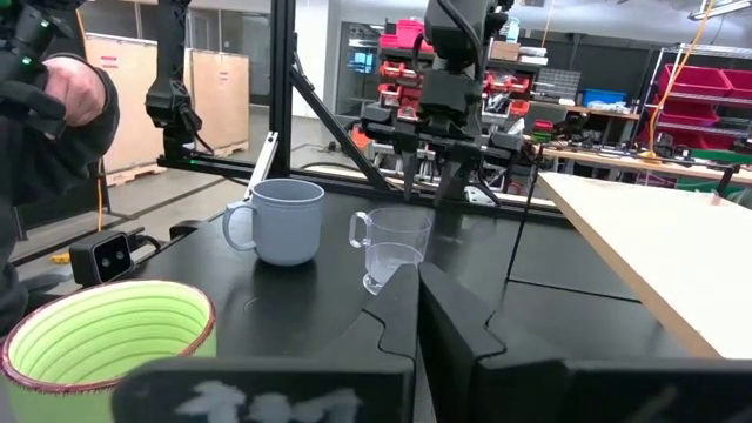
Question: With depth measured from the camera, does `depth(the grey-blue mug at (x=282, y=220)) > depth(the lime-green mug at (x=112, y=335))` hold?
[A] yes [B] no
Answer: A

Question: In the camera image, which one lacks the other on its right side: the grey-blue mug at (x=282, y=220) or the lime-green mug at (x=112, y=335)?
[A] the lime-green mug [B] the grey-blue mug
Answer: B

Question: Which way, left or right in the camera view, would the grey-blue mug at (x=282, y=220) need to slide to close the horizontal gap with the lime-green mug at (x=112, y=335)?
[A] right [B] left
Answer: B

